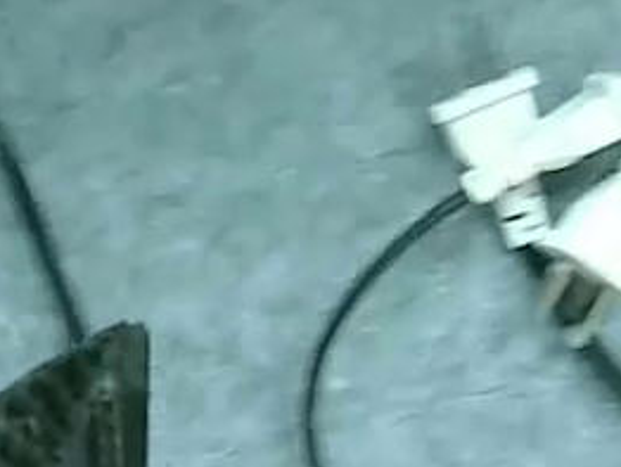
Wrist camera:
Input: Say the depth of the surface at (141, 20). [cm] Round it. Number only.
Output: 26
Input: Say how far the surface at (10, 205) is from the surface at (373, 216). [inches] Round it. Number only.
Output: 4
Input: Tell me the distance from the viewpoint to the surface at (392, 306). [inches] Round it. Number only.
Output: 10
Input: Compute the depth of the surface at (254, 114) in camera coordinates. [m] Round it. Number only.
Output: 0.26
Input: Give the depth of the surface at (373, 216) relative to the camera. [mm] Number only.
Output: 260
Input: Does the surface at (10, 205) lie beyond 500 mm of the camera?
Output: no
